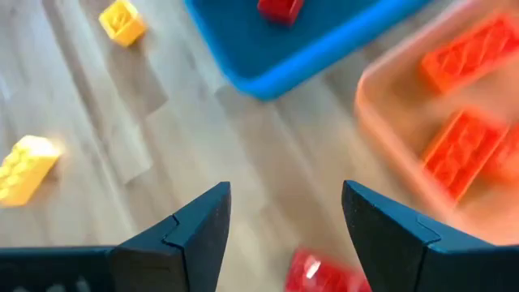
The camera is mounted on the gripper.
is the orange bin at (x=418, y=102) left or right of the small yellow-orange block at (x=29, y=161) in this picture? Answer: right
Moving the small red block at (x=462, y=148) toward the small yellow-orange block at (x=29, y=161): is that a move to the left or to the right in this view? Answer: left
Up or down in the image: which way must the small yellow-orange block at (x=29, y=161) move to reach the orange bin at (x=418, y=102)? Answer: up
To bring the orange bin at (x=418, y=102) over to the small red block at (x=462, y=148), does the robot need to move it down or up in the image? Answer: down
